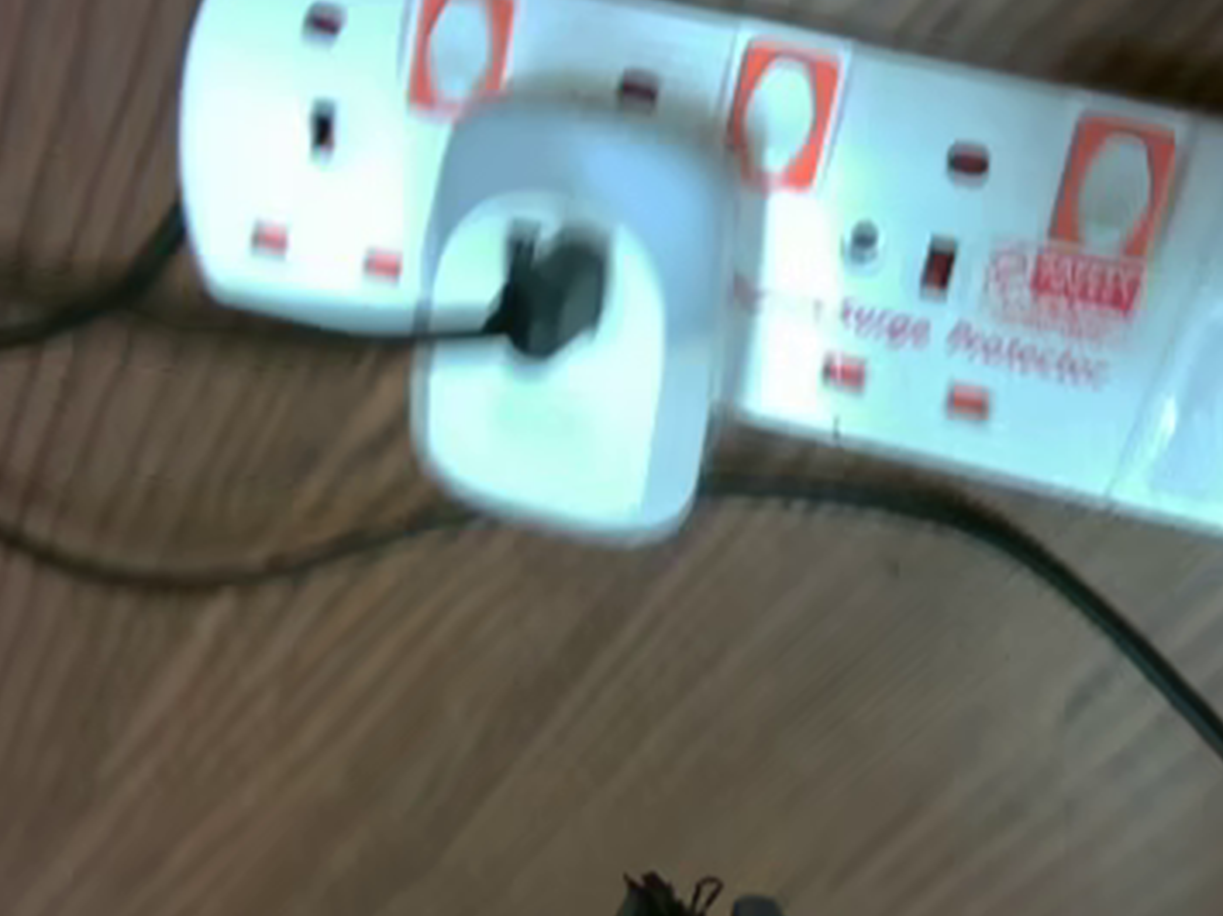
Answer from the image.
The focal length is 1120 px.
Operator: Supposing the image were spun a quarter turn four times, would the white elongated plastic power strip at pixel (x=1217, y=270) lie to the left or right of the white plastic plug adapter at pixel (x=566, y=408)?
Robot: right
Operator: Someone behind the camera is looking at the white plastic plug adapter at pixel (x=566, y=408). Which way should they turn their head to see the white elongated plastic power strip at pixel (x=1217, y=270), left or right?
Robot: right
